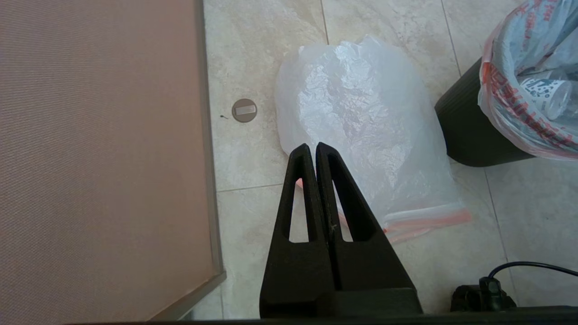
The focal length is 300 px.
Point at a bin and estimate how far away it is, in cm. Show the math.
Location: (465, 131)
Edges: (453, 85), (495, 165)
Apparent span = √((495 - 453)² + (165 - 85)²) = 90 px
Actual span ≈ 17.9 cm
Depth = focal length × actual span / apparent span = 300 × 17.9 / 90 = 59.7 cm
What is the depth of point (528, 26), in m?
0.427
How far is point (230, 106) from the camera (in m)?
0.702
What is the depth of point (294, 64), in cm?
55.8
